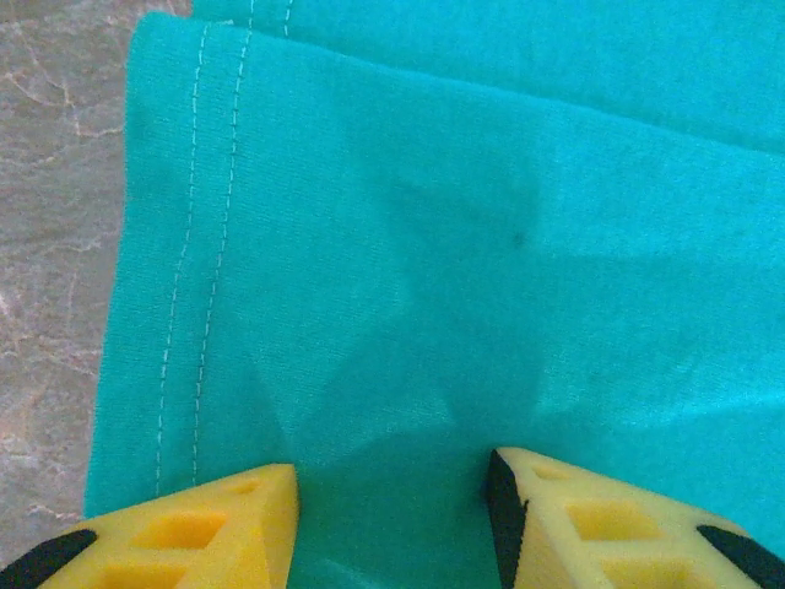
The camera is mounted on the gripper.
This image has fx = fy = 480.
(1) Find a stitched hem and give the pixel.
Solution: column 185, row 271
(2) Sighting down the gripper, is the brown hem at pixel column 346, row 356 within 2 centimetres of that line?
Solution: The camera can't see the brown hem from here.
